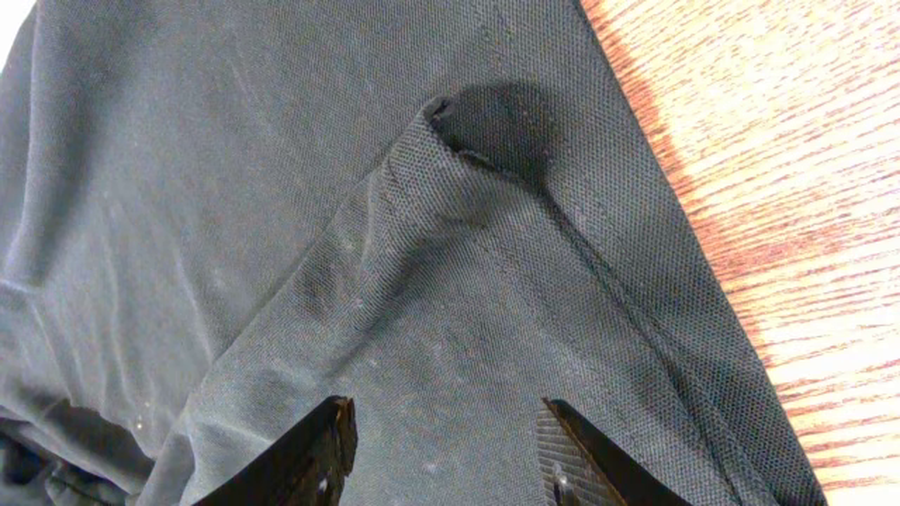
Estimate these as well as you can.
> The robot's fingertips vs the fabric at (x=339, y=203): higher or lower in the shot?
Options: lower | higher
lower
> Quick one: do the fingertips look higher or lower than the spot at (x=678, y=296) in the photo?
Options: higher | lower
lower
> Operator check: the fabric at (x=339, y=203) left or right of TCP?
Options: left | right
left
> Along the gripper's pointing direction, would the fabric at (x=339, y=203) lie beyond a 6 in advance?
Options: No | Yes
No
